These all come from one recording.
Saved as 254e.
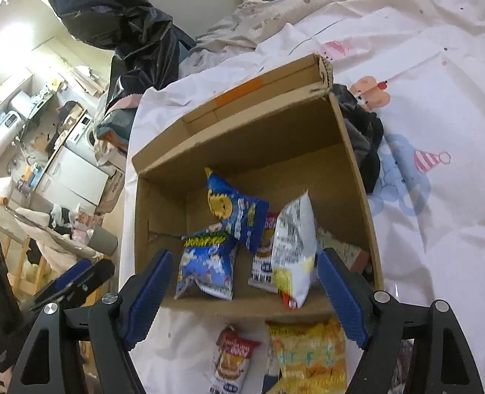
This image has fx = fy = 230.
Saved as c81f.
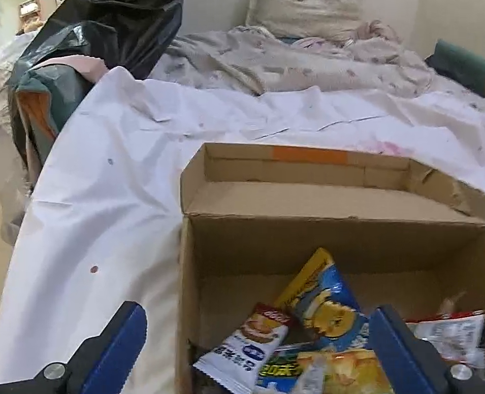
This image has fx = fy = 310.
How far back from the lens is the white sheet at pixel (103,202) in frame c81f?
approx. 393 mm
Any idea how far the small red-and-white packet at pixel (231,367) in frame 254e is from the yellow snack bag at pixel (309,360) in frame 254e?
approx. 104 mm
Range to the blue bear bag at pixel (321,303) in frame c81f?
approx. 233 mm
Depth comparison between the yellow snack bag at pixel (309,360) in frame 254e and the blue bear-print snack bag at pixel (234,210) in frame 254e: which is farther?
the blue bear-print snack bag
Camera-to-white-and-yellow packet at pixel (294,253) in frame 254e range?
approx. 197 mm
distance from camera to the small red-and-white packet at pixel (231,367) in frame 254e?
approx. 213 mm
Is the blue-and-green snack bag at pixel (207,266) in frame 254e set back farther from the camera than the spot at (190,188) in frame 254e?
no
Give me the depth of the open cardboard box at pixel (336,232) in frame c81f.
approx. 239 mm
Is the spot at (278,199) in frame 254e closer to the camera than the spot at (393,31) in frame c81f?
yes
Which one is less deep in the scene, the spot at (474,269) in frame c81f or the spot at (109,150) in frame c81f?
the spot at (474,269) in frame c81f
